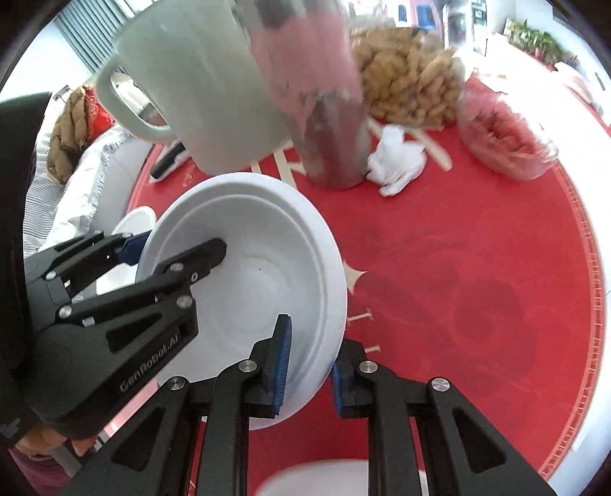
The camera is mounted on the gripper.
**I'm checking: the crumpled tissue seen at column 397, row 160 further than 0.12 m from the camera? Write 1 for yes and 0 for no.**
1

**From this vantage point, how far off is the point at column 409, row 312? Measure in m.**
approx. 0.159 m

**Order the point at column 330, row 453 and the point at column 407, row 195 by distance to the camera: which is closest?**
the point at column 330, row 453

**What's the depth to the point at column 258, row 337? Measure in m.**
approx. 0.145 m

**Kindly provide the distance between the crumpled tissue seen at column 397, row 160 and the point at column 258, row 337. Measure in m.**
approx. 0.183 m

**Estimate how far from the lens the point at column 229, row 79 is. Measure in m.**
approx. 0.183 m

